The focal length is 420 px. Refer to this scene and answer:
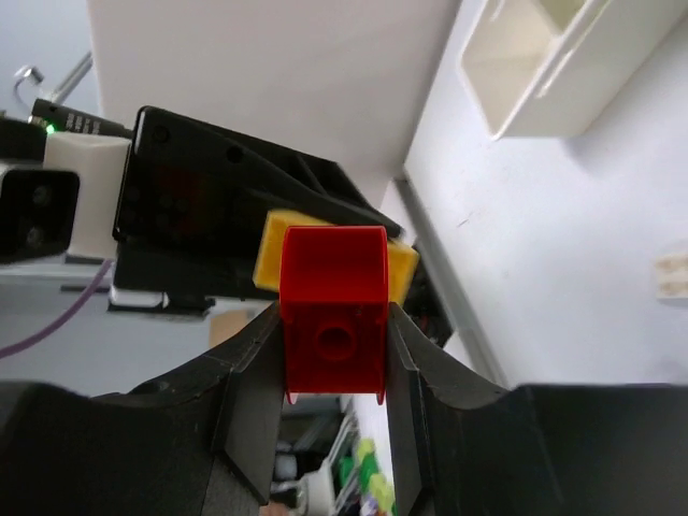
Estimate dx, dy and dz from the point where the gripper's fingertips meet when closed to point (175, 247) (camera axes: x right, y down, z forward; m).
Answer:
(-0.080, -0.022, 0.053)

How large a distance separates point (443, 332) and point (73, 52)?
91.05 inches

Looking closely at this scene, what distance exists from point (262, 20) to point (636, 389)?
2.420 ft

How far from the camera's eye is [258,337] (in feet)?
0.345

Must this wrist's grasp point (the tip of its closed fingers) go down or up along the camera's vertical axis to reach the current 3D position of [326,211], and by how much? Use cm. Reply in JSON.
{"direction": "up", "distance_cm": 3.8}

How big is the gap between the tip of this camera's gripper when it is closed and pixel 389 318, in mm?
30

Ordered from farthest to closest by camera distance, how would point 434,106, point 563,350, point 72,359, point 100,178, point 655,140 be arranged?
point 72,359, point 434,106, point 563,350, point 655,140, point 100,178

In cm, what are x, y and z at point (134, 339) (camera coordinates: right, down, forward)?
(-162.6, 62.7, 311.5)

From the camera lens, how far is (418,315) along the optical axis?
690 mm

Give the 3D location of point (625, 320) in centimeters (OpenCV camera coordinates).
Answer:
(22.8, 5.5, 35.0)

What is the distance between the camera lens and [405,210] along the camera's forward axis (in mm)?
793

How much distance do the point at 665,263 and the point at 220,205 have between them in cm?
30.6

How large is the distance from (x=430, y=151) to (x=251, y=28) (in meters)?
0.349

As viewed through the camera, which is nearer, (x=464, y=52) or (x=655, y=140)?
(x=655, y=140)

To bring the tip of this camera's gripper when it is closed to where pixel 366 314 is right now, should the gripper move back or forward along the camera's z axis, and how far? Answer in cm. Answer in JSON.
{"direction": "back", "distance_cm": 2.7}

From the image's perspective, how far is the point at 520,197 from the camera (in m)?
0.490

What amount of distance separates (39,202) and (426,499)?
0.188 meters

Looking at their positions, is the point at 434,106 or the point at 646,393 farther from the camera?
the point at 434,106

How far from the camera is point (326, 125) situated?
2.571 feet

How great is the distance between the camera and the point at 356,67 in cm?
72.0

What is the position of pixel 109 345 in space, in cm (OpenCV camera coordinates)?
(-177.8, 66.0, 304.2)

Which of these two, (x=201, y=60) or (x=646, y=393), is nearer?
(x=646, y=393)

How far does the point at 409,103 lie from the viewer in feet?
2.562

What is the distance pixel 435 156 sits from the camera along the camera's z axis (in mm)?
709

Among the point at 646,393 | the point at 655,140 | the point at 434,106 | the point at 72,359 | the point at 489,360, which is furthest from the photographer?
the point at 72,359

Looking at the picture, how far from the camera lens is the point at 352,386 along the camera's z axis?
0.133 meters

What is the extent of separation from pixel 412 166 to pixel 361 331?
2.350 ft
